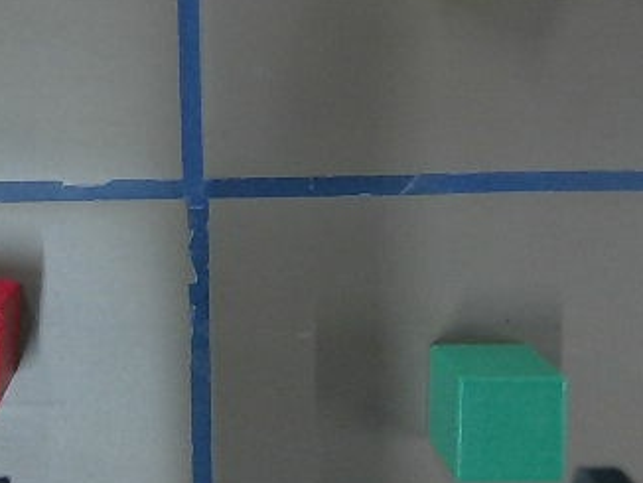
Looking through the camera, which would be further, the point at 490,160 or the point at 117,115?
the point at 490,160

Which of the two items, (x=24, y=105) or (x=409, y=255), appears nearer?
(x=24, y=105)

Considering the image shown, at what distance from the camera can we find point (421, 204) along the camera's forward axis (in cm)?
45.0

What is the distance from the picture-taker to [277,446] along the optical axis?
463mm

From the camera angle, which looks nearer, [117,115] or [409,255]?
[117,115]

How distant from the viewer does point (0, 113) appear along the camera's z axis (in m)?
0.41

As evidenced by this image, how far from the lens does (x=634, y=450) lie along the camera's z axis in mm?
492

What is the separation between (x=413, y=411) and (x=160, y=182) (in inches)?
6.65

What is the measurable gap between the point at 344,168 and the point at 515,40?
10.1cm

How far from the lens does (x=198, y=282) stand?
0.44 meters

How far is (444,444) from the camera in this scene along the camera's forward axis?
44.0 cm

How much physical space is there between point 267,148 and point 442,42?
97mm

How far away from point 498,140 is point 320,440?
17.1cm

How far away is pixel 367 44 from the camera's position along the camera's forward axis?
43.0 cm

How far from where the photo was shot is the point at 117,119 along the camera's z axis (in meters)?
0.42

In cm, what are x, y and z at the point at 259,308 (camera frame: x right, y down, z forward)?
(-3.0, 3.2, 44.8)

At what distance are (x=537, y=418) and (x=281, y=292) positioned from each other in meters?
0.13

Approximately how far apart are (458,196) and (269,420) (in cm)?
14.4

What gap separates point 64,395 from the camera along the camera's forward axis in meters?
0.44

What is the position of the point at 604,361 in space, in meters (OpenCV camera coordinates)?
(0.139, 0.059, 0.480)

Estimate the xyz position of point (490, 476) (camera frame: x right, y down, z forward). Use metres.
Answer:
(0.073, 0.103, 0.425)
